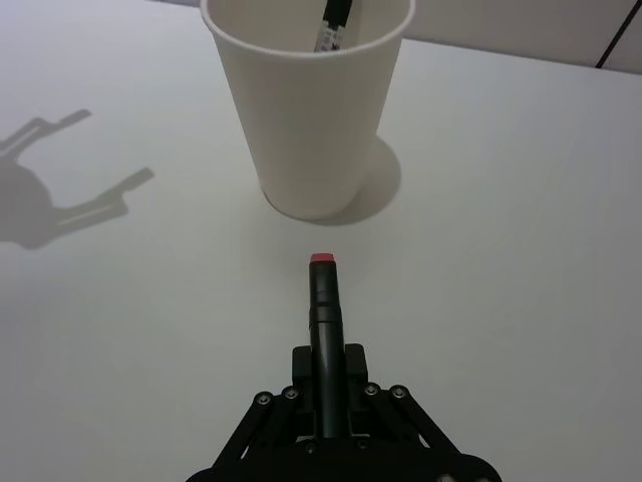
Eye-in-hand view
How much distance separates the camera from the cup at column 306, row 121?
The camera is 0.172 m from the cup at column 306, row 121.
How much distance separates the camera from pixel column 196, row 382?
The camera is 0.185 m from pixel column 196, row 382.
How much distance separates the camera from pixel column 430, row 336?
The camera is 0.203 m from pixel column 430, row 336.
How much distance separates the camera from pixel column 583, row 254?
The camera is 0.236 m from pixel column 583, row 254.
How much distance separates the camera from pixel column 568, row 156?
The camera is 0.280 m from pixel column 568, row 156.
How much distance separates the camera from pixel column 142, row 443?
The camera is 0.170 m from pixel column 142, row 443.
